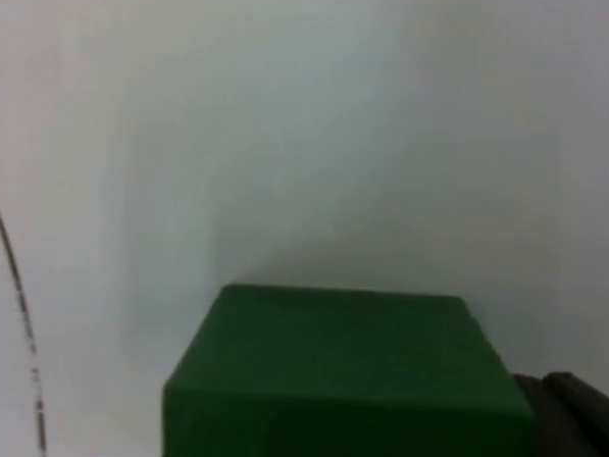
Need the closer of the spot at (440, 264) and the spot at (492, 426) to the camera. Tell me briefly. Looks like the spot at (492, 426).
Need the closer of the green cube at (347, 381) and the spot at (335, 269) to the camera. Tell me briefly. Looks like the green cube at (347, 381).
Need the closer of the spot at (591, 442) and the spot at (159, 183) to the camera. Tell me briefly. Looks like the spot at (591, 442).
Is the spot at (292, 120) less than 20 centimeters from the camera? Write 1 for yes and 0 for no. 1
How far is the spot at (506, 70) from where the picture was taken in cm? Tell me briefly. 12.4 centimeters or so.
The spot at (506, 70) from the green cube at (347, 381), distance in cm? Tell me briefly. 7.1 centimeters or so.
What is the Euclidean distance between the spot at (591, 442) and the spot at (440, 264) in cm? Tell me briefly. About 4.8 centimeters.
